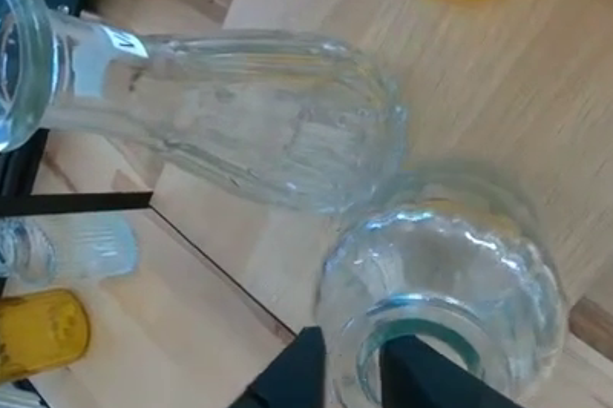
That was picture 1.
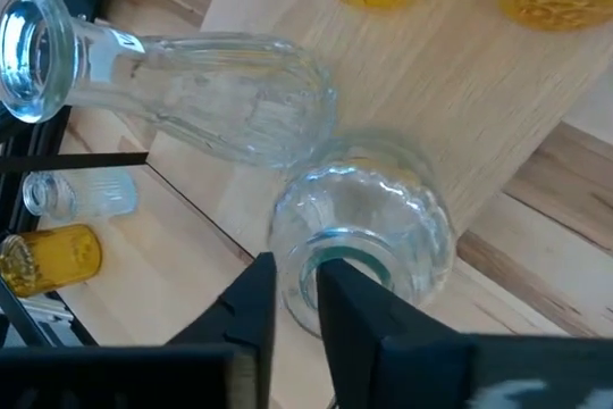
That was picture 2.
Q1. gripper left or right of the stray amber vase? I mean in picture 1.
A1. Right.

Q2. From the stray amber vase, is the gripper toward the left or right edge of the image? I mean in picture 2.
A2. Right.

